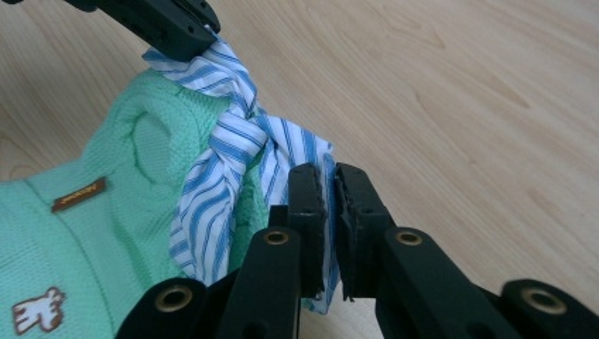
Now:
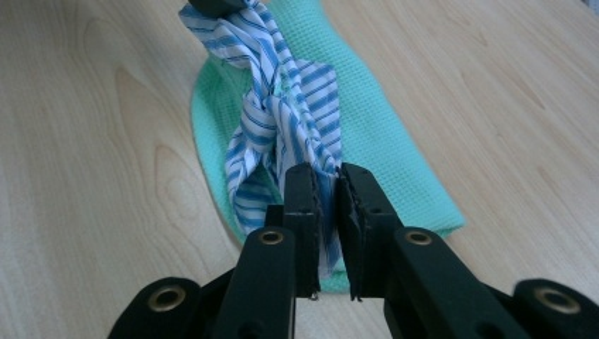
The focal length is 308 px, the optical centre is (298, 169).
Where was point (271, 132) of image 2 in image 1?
moved
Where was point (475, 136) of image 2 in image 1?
[441, 173]
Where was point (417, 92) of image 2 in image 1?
[363, 138]
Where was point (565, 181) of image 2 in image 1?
[568, 199]
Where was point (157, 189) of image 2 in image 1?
out of view
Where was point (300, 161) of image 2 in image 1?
on the gripper
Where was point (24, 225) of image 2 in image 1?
out of view
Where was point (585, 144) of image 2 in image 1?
[590, 139]
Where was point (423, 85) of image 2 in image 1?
[369, 127]
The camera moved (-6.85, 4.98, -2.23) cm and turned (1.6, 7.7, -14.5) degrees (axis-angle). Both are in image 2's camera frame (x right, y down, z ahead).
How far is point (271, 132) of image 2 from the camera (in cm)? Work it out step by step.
In image 1: it moved, so can't triangulate
Estimated depth ≈ 11.4 cm
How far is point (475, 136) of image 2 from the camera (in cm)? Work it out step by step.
In image 1: (441, 173)
Lens distortion: small
Without the rotation = (441, 173) rotated by (-1.6, -7.7, 14.5) degrees = (388, 210)
Shift in x = 388 - 475 = -87 px
Pixels from centre = 388 - 298 = 90 px
Depth = (focal length · move right - pixels from centre · move ahead) / shift = (308 · (-6.85) - 90 · (-2.23)) / (-87) = (-2109.8 - (-200.7)) / (-87) = -1909.1 / (-87) = 21.9 cm
